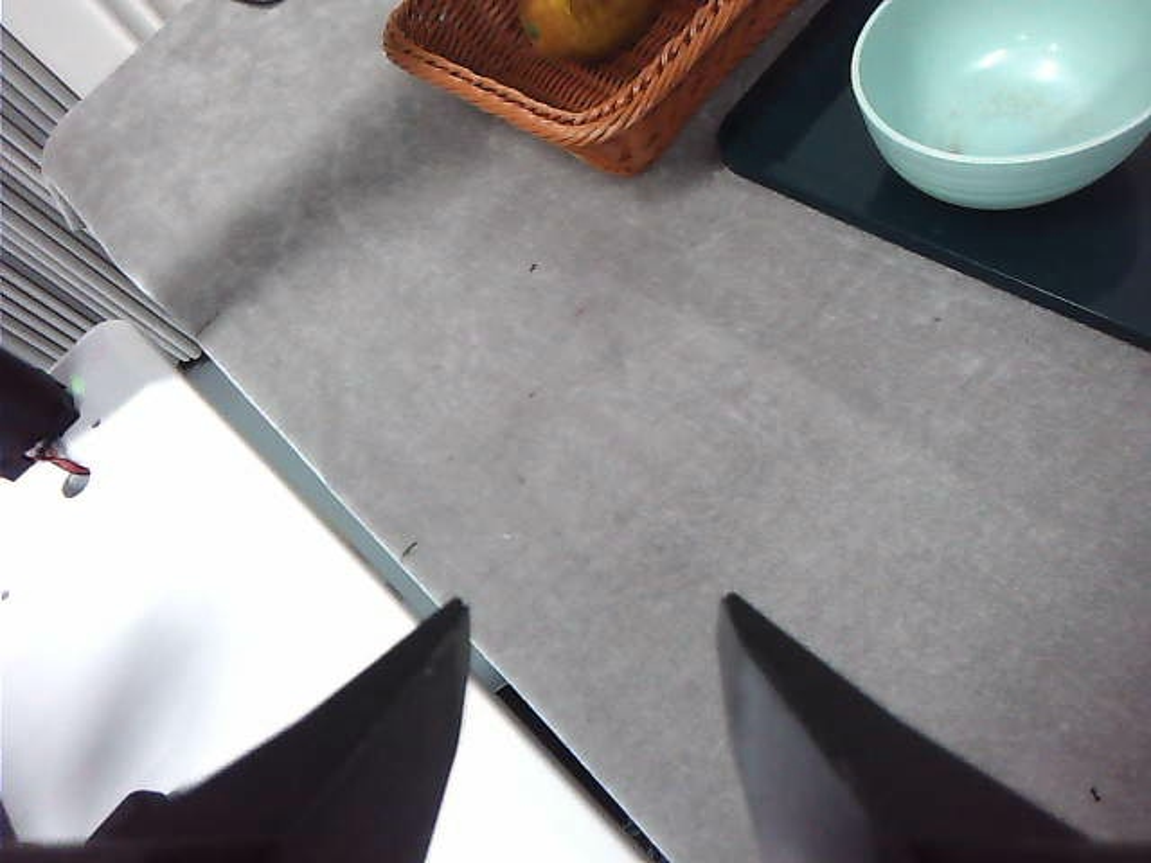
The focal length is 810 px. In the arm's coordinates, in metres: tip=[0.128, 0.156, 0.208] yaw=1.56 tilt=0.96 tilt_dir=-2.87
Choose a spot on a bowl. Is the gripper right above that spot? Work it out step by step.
Bowl: at (999, 90)
Spot straight below the gripper: (796, 786)
Offset right in the image: about 0.127 m
Offset up in the image: about 0.281 m
Image right, in the arm's axes = (cos(yaw), sin(yaw)) = (cos(1.56), sin(1.56)) = (0.011, 1.000)
Image up, in the arm's axes = (-sin(yaw), cos(yaw)) = (-1.000, 0.011)
Move = offset right * image right + offset up * image up = 0.127 * (0.011, 1.000) + 0.281 * (-1.000, 0.011) = (-0.280, 0.130) m
Target = tip + move = (0.128, 0.156) + (-0.280, 0.130) = (-0.152, 0.286) m
Distance to move = sqrt((-0.280)^2 + 0.130^2) = 0.309 m
Lined up (within 0.02 m)? 0.309 >= 0.02, so no
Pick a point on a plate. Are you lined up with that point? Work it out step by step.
Plate: at (810, 153)
Spot straight below the gripper: (796, 786)
Offset right in the image: about 0.043 m
Offset up in the image: about 0.278 m
Image right, in the arm's axes = (cos(yaw), sin(yaw)) = (cos(1.56), sin(1.56)) = (0.011, 1.000)
Image up, in the arm's axes = (-sin(yaw), cos(yaw)) = (-1.000, 0.011)
Move = offset right * image right + offset up * image up = 0.043 * (0.011, 1.000) + 0.278 * (-1.000, 0.011) = (-0.278, 0.046) m
Target = tip + move = (0.128, 0.156) + (-0.278, 0.046) = (-0.150, 0.202) m
Distance to move = sqrt((-0.278)^2 + 0.046^2) = 0.282 m
Lined up (within 0.02 m)? 0.282 >= 0.02, so no
